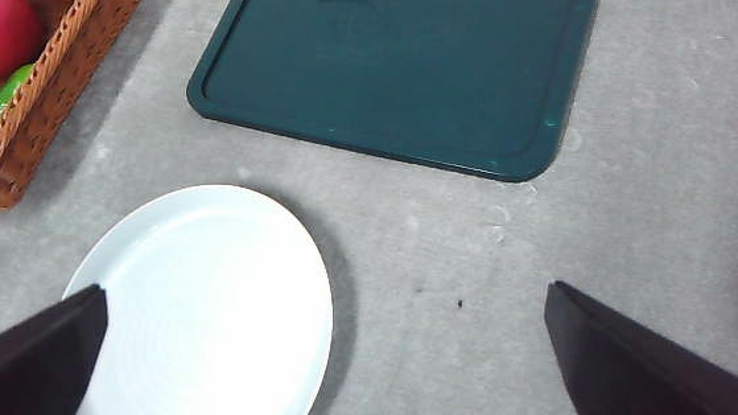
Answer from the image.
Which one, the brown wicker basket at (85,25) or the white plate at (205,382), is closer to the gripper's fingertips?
the white plate

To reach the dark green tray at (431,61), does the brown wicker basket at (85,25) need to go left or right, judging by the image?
right

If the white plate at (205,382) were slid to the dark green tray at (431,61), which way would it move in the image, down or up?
up

